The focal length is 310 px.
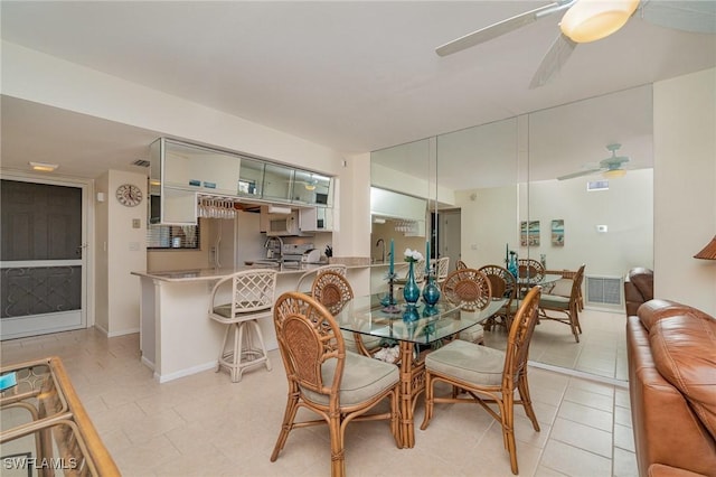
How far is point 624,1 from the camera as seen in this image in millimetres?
1151

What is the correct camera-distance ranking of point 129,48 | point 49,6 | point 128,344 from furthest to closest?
point 128,344 → point 129,48 → point 49,6

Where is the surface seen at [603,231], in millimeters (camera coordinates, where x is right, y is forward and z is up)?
(2350, 2965, 70)

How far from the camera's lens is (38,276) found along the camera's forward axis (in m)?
4.18

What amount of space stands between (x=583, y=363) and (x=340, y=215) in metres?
3.26

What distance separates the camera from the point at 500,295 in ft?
11.1

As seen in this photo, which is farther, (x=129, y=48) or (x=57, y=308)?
(x=57, y=308)

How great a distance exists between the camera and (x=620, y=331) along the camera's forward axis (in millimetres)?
3029

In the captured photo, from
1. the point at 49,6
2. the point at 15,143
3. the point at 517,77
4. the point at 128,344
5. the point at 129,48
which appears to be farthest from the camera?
the point at 128,344

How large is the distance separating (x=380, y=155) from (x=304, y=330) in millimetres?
3446

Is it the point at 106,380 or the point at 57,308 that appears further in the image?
the point at 57,308

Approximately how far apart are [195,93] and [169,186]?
0.87 meters

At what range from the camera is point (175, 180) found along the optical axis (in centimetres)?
296

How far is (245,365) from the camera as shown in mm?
2807

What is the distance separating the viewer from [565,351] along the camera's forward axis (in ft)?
10.6

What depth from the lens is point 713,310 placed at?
90.6 inches

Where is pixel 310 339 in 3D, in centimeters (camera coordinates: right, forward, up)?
(-23, 152, -50)

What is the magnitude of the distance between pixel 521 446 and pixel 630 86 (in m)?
2.92

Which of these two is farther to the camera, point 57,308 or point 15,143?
point 57,308

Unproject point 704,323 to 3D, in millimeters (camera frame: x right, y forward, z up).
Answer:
(1397, 1250, -341)

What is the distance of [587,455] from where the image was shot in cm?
180

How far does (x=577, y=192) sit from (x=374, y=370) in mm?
2757

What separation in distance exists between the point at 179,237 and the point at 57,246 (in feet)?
5.06
